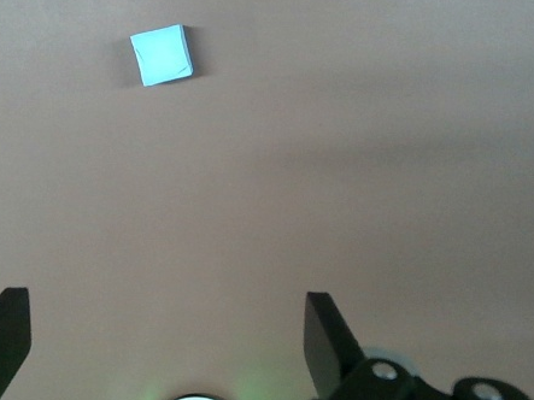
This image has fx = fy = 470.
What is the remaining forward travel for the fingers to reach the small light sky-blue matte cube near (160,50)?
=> 39.4 centimeters forward.
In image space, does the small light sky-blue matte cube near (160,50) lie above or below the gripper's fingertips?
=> The small light sky-blue matte cube near (160,50) appears above the gripper's fingertips in the image.
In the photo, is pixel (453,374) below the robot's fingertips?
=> Yes.
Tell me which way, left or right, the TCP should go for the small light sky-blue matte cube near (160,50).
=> Left for the small light sky-blue matte cube near (160,50).
